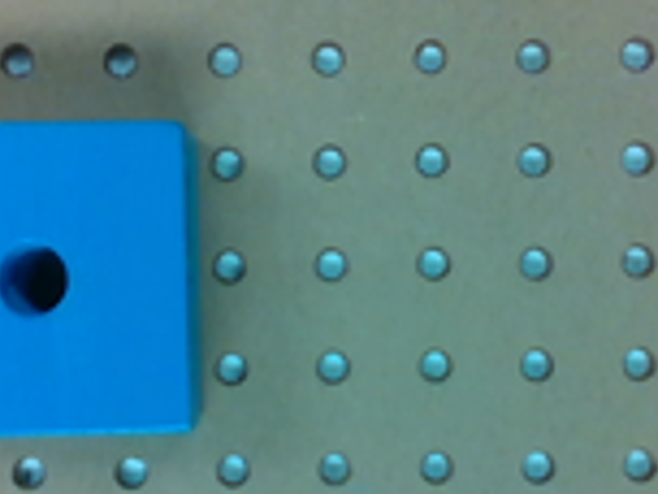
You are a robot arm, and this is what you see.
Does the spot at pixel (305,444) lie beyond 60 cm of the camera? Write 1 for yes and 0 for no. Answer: 0
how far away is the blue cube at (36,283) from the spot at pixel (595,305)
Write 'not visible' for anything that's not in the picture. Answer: 13.6 cm
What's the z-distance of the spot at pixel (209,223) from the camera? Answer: Around 33.1 cm.
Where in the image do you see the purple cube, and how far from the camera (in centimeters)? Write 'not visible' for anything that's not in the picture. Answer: not visible
